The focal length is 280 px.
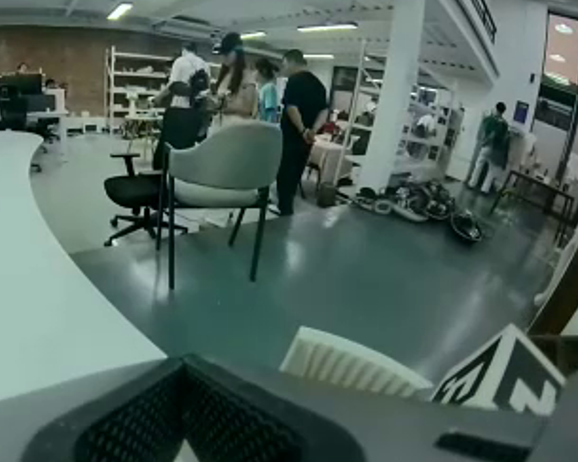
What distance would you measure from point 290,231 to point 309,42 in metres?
4.870

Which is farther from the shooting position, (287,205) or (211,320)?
(287,205)

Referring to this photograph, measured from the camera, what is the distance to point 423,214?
3139mm

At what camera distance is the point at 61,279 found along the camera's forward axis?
14.1cm

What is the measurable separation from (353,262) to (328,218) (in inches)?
28.62

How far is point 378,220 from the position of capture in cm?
289.1

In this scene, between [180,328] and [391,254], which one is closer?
[180,328]

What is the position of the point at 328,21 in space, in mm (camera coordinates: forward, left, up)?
(4659, -961, 3694)

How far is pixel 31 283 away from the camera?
12.7 cm

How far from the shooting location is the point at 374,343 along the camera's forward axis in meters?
1.352

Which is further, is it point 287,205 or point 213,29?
point 213,29

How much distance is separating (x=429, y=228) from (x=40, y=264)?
10.916 ft

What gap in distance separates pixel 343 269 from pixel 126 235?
1.532 m

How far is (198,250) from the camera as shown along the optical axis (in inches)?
64.21

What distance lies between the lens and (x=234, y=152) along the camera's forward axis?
1.004 m

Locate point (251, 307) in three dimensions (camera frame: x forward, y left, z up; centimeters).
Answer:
(132.7, 16.4, -35.9)

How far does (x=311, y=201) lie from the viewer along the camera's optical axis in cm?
371.1
